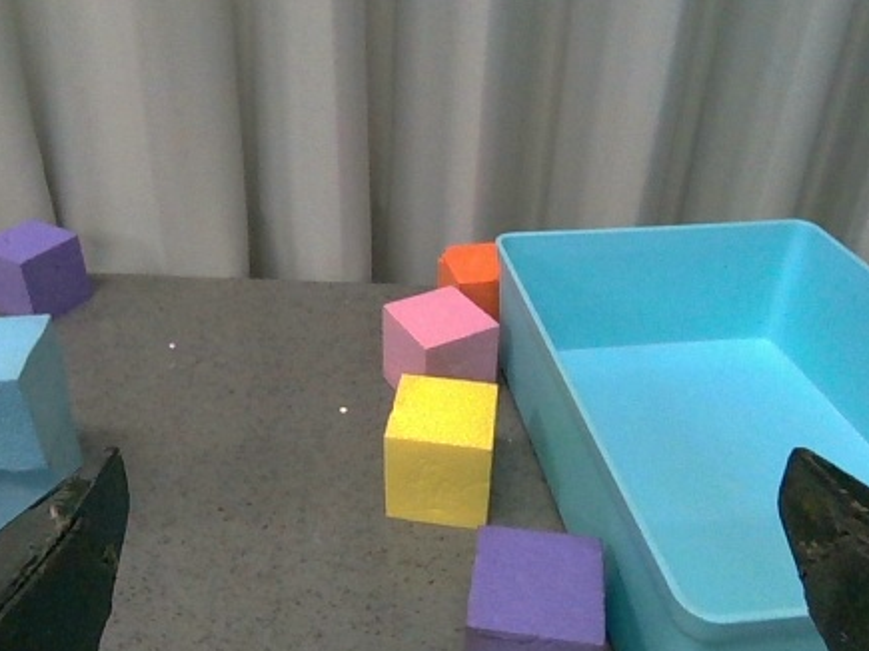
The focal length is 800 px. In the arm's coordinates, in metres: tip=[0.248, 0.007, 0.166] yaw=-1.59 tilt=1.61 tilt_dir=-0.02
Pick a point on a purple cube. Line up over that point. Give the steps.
Purple cube: pixel (536, 622)
Going straight down, the gripper lands: below the image
Error right in the image ≈ 0.054 m
Error up in the image ≈ 0.153 m
Image right, in the arm's axes = (cos(yaw), sin(yaw)) = (cos(-1.59), sin(-1.59)) = (-0.019, -1.000)
Image up, in the arm's axes = (-sin(yaw), cos(yaw)) = (1.000, -0.019)
Move = error right · image right + error up · image up = 0.054 · (-0.019, -1.000) + 0.153 · (1.000, -0.019) = (0.152, -0.057) m
Target = tip + move = (0.248, 0.007) + (0.152, -0.057) = (0.400, -0.050) m
Distance to move = √(0.152² + (-0.057)²) = 0.162 m
Already lined up (within 0.02 m)? 0.162 ≥ 0.02, so no
